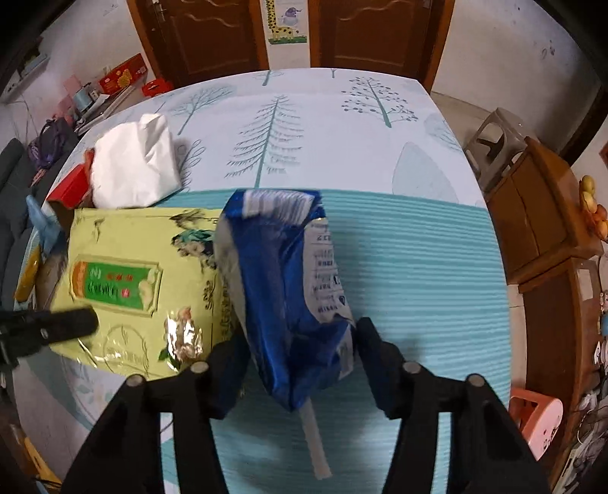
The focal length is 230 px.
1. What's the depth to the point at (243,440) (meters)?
0.102 meters
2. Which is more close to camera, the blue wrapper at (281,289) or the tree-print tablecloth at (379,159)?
the blue wrapper
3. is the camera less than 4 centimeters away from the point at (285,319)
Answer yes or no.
no
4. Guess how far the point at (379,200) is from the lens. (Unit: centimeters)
15.6 centimeters
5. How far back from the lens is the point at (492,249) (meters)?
0.138 meters
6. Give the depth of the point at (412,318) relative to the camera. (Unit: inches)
4.9 inches
